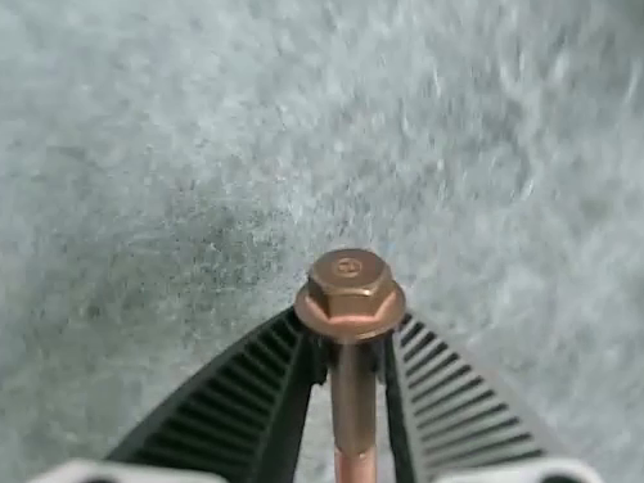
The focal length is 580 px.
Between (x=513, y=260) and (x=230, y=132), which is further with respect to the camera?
(x=230, y=132)

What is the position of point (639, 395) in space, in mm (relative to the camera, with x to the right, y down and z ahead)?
(110, 53, 199)

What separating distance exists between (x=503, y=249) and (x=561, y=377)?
0.163 feet

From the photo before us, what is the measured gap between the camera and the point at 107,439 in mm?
264

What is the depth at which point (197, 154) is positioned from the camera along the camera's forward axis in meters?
0.23

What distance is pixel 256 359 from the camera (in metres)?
0.11

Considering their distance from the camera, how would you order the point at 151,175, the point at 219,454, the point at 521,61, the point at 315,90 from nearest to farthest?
the point at 219,454 < the point at 521,61 < the point at 315,90 < the point at 151,175

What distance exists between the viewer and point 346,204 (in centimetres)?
22.1

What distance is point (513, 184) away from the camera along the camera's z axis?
0.665 ft

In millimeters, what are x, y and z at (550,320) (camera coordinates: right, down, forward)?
(82, 28, 204)

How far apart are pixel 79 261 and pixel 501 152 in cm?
18.3

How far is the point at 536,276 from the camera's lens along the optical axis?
0.670 ft

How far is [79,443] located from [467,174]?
0.677 feet

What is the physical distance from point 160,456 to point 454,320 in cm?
14.6

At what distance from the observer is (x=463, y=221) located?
0.687 feet

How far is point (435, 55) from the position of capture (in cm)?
20.5

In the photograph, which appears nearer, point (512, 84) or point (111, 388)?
point (512, 84)
